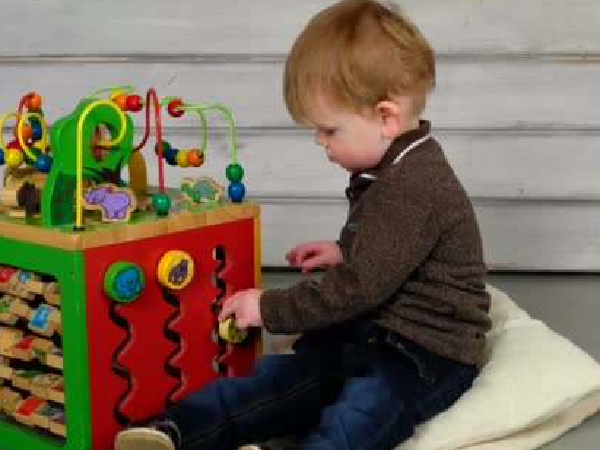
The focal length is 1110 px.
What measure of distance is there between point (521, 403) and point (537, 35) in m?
1.10

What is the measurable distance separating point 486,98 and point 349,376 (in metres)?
1.11

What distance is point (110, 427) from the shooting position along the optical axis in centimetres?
138

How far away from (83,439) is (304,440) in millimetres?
277

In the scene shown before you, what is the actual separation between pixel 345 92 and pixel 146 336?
40 centimetres

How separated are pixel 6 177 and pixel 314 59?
0.46 meters

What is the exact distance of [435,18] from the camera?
2.35 m

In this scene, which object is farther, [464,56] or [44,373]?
[464,56]

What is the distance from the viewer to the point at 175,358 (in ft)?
4.79

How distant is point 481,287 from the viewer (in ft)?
4.91

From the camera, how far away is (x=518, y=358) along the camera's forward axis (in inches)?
62.4

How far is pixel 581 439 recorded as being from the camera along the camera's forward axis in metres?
1.52

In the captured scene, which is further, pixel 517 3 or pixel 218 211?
pixel 517 3

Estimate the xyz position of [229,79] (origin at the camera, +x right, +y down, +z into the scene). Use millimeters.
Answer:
(-153, -317, 2413)

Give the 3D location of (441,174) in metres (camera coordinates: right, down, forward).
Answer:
(0.18, -0.07, 1.44)

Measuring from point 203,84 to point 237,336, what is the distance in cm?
102

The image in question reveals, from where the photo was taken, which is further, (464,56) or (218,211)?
(464,56)

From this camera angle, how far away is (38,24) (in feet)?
7.96

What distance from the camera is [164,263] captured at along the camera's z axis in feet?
4.58

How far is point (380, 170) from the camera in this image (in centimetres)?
146

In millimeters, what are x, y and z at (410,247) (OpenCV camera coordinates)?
(141, 29, 1402)
